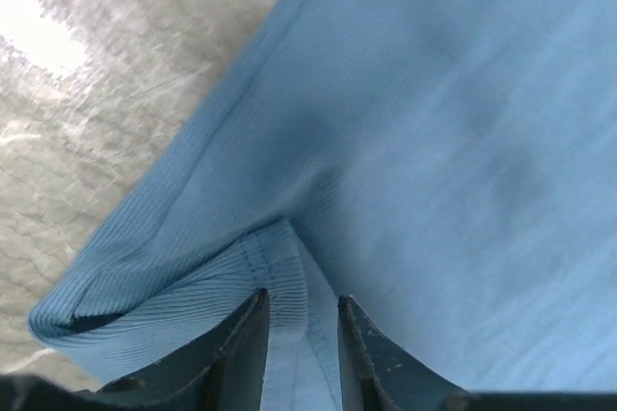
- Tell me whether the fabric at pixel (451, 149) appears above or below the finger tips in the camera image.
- The fabric at pixel (451, 149) appears above the finger tips in the camera image.
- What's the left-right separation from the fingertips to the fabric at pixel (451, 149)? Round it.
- It comes to 5 cm to the right.
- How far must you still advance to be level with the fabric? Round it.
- Something like 5 cm.
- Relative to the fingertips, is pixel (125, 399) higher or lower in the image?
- In the image, pixel (125, 399) appears lower than the fingertips.
